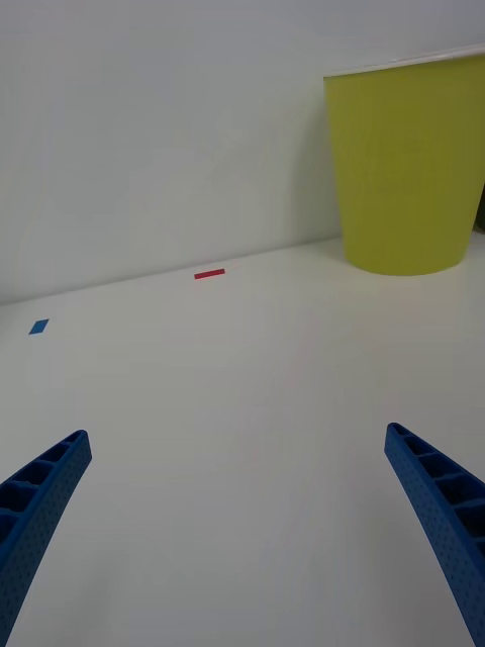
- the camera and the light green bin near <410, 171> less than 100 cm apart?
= yes
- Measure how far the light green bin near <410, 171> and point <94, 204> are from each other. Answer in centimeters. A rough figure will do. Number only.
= 41
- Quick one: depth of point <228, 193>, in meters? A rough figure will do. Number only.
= 0.57
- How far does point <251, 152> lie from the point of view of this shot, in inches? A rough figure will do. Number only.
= 22
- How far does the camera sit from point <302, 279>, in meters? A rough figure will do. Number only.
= 0.53
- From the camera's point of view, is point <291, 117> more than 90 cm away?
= no
